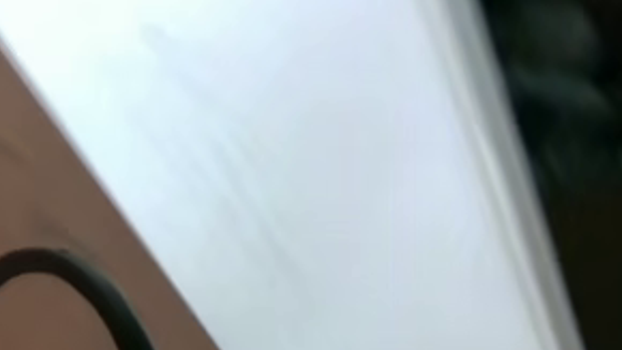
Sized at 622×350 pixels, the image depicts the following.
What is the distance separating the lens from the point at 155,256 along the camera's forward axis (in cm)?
73.9

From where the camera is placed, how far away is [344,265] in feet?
2.33

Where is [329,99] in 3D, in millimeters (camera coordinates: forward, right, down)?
(605, 13, -62)

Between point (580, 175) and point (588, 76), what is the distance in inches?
5.80

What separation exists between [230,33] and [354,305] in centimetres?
31.8

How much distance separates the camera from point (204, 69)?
60.4cm

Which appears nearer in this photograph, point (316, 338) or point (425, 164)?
point (425, 164)

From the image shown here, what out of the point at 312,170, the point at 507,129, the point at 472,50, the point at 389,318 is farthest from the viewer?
the point at 389,318

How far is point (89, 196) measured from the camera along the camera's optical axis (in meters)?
0.66

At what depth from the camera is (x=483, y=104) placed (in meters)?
0.59

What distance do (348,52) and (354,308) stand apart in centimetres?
28.8

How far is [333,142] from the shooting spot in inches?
24.70

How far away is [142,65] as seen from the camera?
24.02 inches

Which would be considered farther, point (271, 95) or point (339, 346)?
point (339, 346)

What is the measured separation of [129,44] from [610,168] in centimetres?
74.1

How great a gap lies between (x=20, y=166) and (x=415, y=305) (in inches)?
16.11

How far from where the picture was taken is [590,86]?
1.01 m

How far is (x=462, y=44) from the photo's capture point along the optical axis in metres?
0.57

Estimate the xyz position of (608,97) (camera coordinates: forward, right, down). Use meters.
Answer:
(1.019, 0.383, -0.098)

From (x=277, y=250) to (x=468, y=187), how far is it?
0.638 feet

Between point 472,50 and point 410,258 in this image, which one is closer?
point 472,50

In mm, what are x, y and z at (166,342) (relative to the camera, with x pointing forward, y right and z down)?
(722, -154, 179)

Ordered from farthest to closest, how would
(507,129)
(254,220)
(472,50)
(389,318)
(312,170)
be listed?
(389,318) > (254,220) > (312,170) > (507,129) > (472,50)
